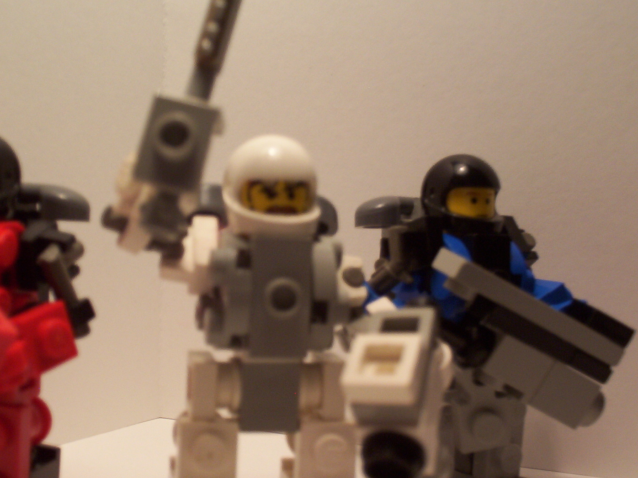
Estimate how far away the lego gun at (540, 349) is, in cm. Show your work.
Opposite edges: (433, 261), (618, 362)
Real size: about 3.3 cm
Apparent size = sqrt((618 - 433)^2 + (362 - 261)^2) = 211 px
Focal length: about 980 px
Depth = focal length * real size / apparent size = 980 * 3.3 / 211 = 15.3 cm
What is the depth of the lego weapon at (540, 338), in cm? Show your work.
Opposite edges: (433, 261), (618, 362)
Real size: about 3.3 cm
Apparent size = sqrt((618 - 433)^2 + (362 - 261)^2) = 211 px
Depth = focal length * real size / apparent size = 980 * 3.3 / 211 = 15.3 cm
